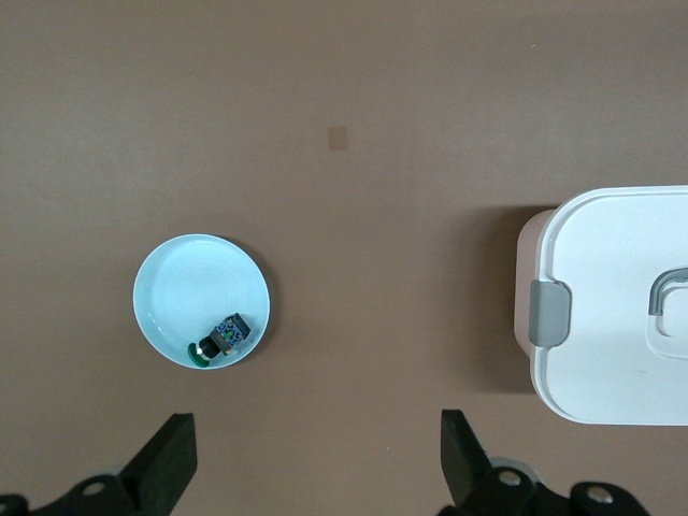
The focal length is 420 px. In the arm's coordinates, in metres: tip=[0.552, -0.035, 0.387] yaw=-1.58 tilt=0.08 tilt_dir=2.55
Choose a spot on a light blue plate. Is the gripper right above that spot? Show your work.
Light blue plate: at (197, 280)
Where the gripper would land: (353, 263)
Gap right in the image: about -0.212 m
Gap up in the image: about -0.021 m
Image right, in the arm's axes = (cos(yaw), sin(yaw)) = (cos(-1.58), sin(-1.58)) = (-0.009, -1.000)
Image up, in the arm's axes = (-sin(yaw), cos(yaw)) = (1.000, -0.009)
Move = gap right * image right + gap up * image up = -0.212 * (-0.009, -1.000) + (-0.021) * (1.000, -0.009) = (-0.019, 0.212) m
Goal = tip + move = (0.552, -0.035) + (-0.019, 0.212) = (0.533, 0.177) m
Length of the move = sqrt((-0.019)^2 + 0.212^2) = 0.213 m
Lined up (within 0.02 m)? 0.213 >= 0.02, so no
